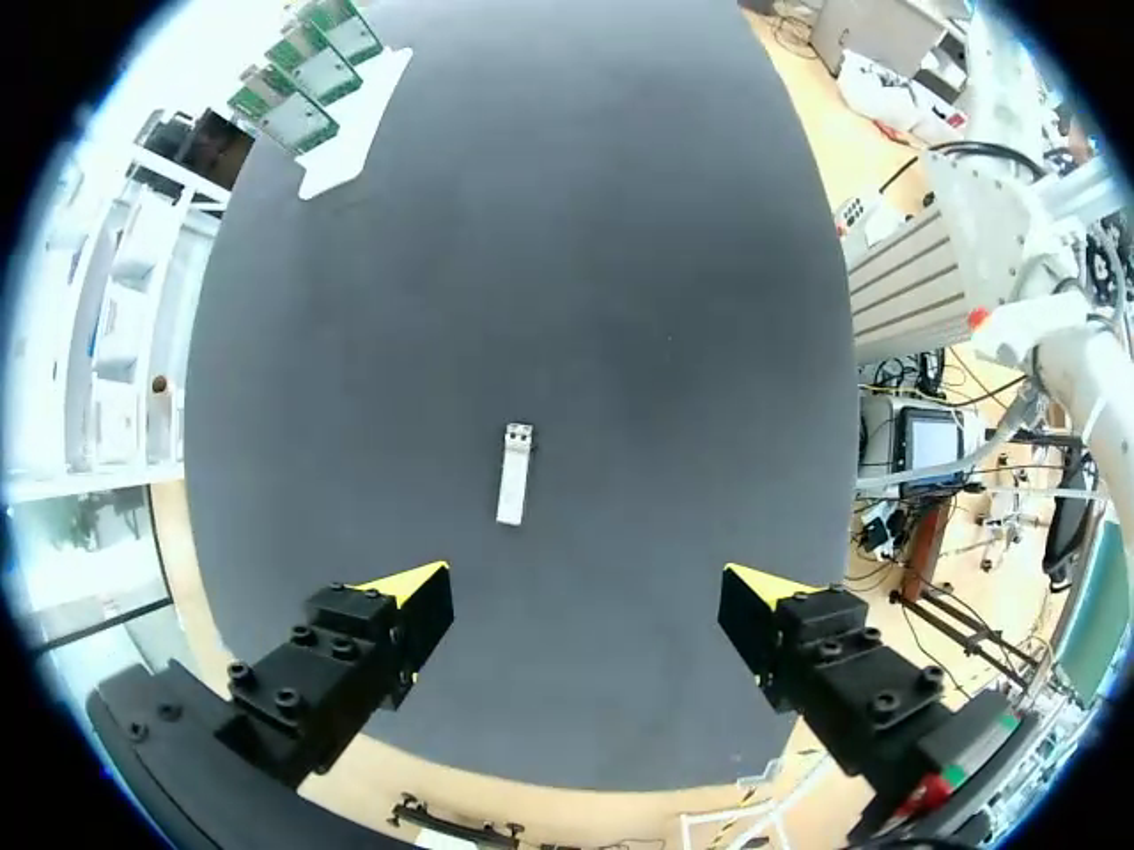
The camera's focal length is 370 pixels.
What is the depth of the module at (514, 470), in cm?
21.0
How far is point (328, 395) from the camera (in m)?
0.226
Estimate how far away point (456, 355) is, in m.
0.216
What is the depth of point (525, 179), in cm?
21.2
